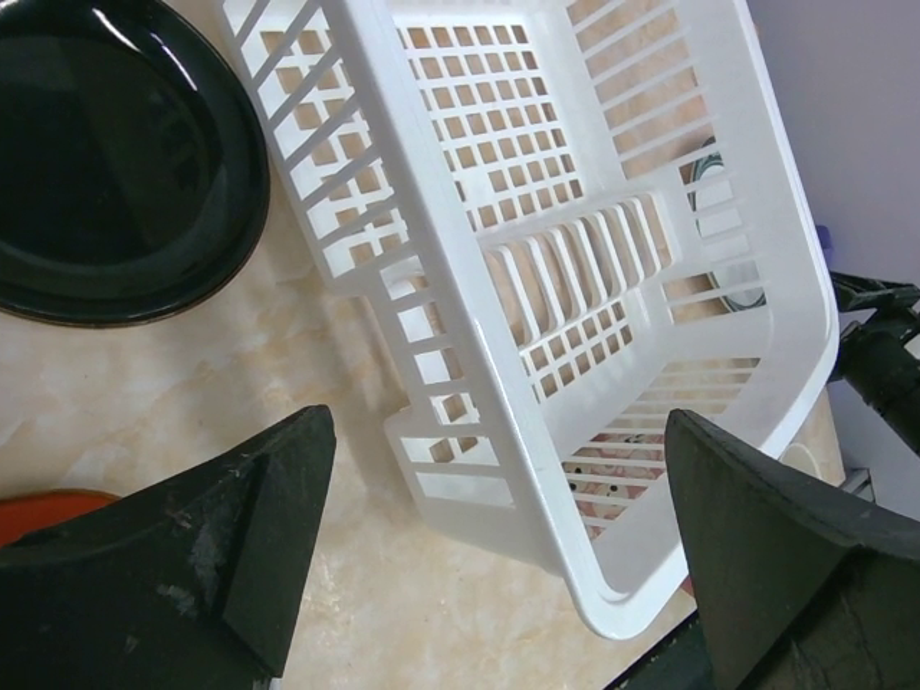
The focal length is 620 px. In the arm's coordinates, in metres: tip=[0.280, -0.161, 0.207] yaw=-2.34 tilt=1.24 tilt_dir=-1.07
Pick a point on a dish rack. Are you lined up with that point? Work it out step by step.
Dish rack: at (495, 130)
Going straight down, the gripper lands at: (232, 466)
Gap right in the image ≈ 0.145 m
Gap up in the image ≈ 0.232 m
Image right, in the arm's axes = (cos(yaw), sin(yaw)) = (cos(-2.34), sin(-2.34)) = (-0.696, -0.718)
Image up, in the arm's axes = (-sin(yaw), cos(yaw)) = (0.718, -0.696)
Move = gap right × image right + gap up × image up = 0.145 × (-0.696, -0.718) + 0.232 × (0.718, -0.696) = (0.066, -0.266) m
New position = tip + move = (0.280, -0.161) + (0.066, -0.266) = (0.346, -0.427) m
Distance to move = √(0.066² + (-0.266)²) = 0.274 m
Lined up (within 0.02 m)? 0.274 ≥ 0.02, so no
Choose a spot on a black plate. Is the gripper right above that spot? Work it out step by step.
Black plate: at (71, 158)
Going straight down, the gripper lands at: (232, 466)
Gap right in the image ≈ -0.085 m
Gap up in the image ≈ 0.119 m
Image right, in the arm's axes = (cos(yaw), sin(yaw)) = (cos(-2.34), sin(-2.34)) = (-0.696, -0.718)
Image up, in the arm's axes = (-sin(yaw), cos(yaw)) = (0.718, -0.696)
Move = gap right × image right + gap up × image up = -0.085 × (-0.696, -0.718) + 0.119 × (0.718, -0.696) = (0.145, -0.022) m
New position = tip + move = (0.280, -0.161) + (0.145, -0.022) = (0.425, -0.183) m
Distance to move = √(0.145² + (-0.022)²) = 0.147 m
Lined up (within 0.02 m)? 0.147 ≥ 0.02, so no
